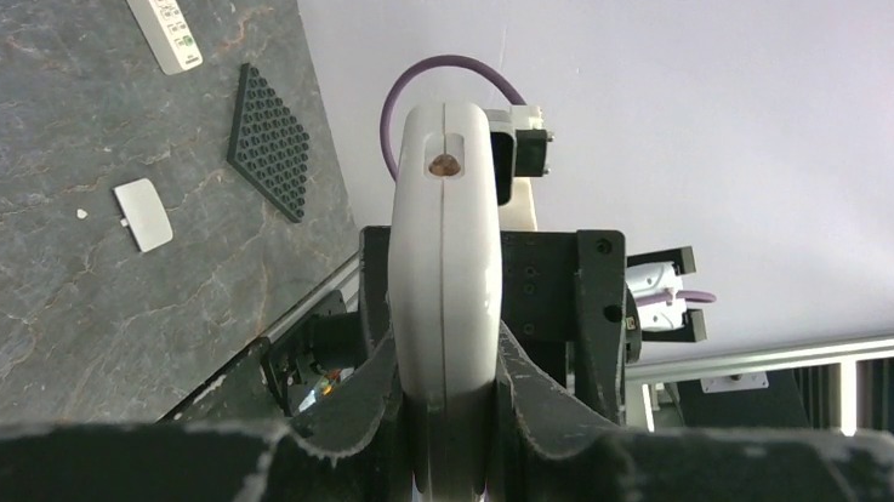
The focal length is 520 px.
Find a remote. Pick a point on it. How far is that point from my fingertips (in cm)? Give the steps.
Where the fingertips would meet: at (450, 331), depth ≈ 14.9 cm
Remote: at (169, 50), depth ≈ 41.9 cm
Ahead = object depth - fingertip depth = 41.9 - 14.9 = 27.0 cm
Right of the fingertips ≈ -23.1 cm
Down from the fingertips ≈ -19.1 cm
Straight-line distance = √(ahead² + right² + down²) = √(27.0² + (-23.1)² + (-19.1)²) = 40.3 cm
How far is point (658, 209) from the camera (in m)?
0.798
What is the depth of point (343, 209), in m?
0.770
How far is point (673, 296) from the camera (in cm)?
48.1
